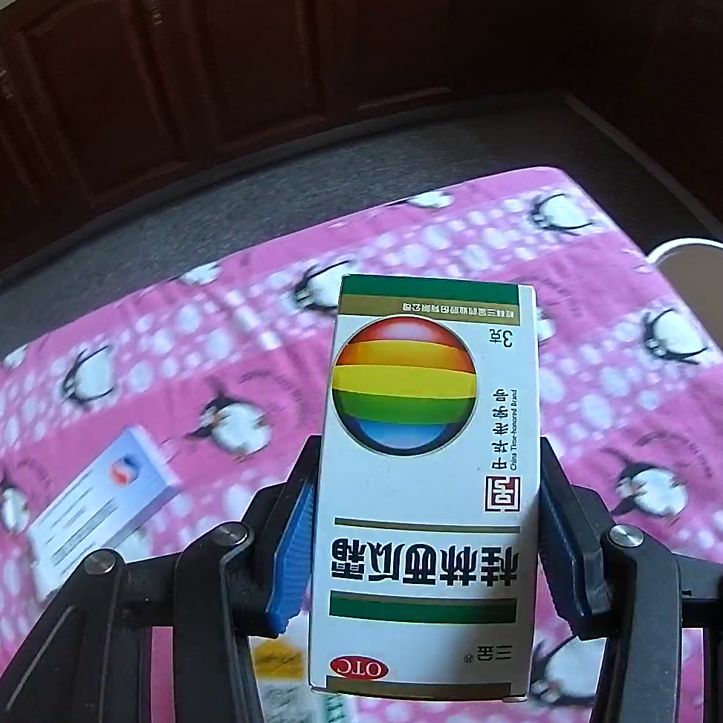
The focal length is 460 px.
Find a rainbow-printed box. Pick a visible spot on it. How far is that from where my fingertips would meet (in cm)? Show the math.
Where the fingertips would meet: pixel (426, 460), depth ≈ 13.1 cm
Rainbow-printed box: pixel (431, 436), depth ≈ 10.0 cm
Forward = object depth - fingertip depth = 10.0 - 13.1 = -3.1 cm
Right of the fingertips ≈ 0.1 cm
Down from the fingertips ≈ -1.4 cm
Total distance = √(forward² + right² + down²) = √((-3.1)² + 0.1² + (-1.4)²) = 3.4 cm
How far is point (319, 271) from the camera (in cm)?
31.5
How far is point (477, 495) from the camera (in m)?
0.096
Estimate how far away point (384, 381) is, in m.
0.104
